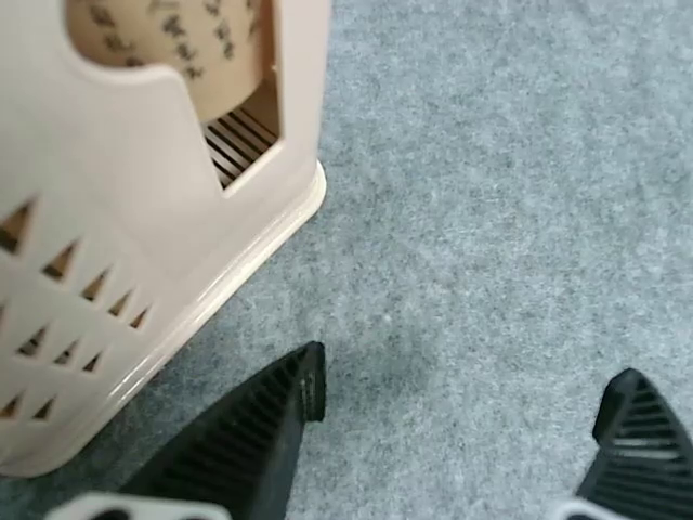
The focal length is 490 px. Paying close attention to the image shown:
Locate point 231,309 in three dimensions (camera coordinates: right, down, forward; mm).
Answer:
(-42, 16, 164)

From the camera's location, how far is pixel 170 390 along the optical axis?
0.15 m

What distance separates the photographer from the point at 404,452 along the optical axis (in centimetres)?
15.6

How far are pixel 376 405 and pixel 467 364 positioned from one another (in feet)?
0.11

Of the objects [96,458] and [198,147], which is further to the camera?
[96,458]

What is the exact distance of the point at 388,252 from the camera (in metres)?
0.18

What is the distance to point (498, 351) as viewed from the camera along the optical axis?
0.17 m

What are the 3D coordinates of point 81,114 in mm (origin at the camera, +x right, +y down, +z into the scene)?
(-40, -21, 70)

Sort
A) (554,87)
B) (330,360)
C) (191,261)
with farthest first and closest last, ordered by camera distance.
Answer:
(554,87)
(330,360)
(191,261)

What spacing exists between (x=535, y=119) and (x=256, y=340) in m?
0.14

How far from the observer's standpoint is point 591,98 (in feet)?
0.69

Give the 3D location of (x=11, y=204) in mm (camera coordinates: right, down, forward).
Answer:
(-50, -8, 70)

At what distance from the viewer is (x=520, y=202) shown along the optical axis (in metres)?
0.19

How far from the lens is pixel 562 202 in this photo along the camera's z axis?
0.19 m

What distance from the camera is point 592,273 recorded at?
18.3 cm

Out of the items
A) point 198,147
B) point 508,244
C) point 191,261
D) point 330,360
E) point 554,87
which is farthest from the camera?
point 554,87

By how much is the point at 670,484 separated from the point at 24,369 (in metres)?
0.12

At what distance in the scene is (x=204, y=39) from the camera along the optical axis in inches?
3.36

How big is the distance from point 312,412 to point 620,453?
0.06 metres

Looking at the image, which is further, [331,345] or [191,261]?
[331,345]

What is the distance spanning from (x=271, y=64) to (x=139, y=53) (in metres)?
0.04

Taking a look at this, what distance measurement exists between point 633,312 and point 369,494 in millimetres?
115

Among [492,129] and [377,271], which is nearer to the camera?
[377,271]
